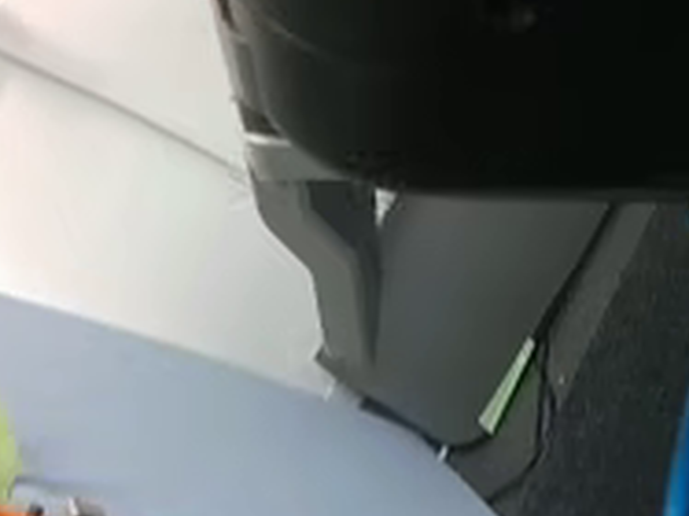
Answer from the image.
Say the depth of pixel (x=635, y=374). It's 867 millimetres away.
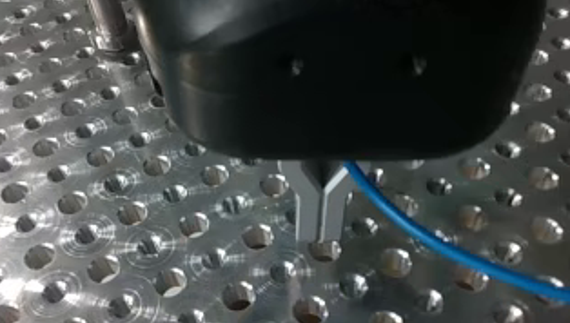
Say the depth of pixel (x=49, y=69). It's 219 millimetres away.
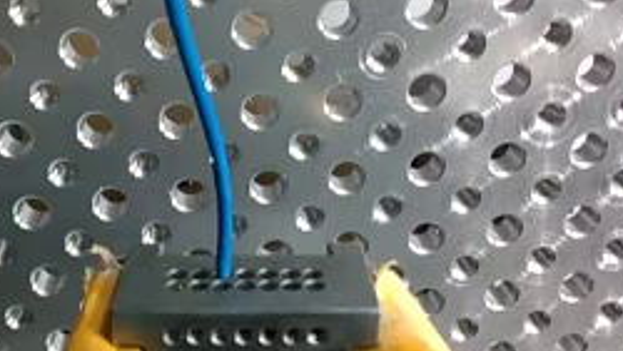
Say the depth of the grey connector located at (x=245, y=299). It's 115 millimetres away.
